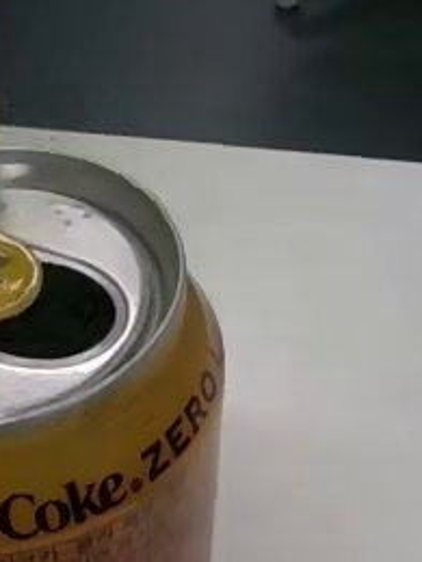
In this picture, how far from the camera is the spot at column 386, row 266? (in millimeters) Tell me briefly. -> Estimated at 306 millimeters.
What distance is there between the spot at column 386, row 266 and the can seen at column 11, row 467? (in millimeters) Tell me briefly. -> Roughly 225 millimeters in a straight line.
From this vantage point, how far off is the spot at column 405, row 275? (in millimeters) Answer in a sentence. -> I'd say 302 millimeters.
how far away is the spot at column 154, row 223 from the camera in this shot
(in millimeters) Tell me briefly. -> Around 120 millimeters.
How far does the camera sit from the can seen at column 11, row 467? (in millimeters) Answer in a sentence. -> It's about 98 millimeters away.
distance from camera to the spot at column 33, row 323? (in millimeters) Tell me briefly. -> Maybe 110 millimeters.
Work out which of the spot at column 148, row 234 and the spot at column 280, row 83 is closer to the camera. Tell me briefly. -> Closer: the spot at column 148, row 234
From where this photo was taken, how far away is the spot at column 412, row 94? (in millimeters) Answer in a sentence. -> The camera is 1770 millimeters from the spot at column 412, row 94.
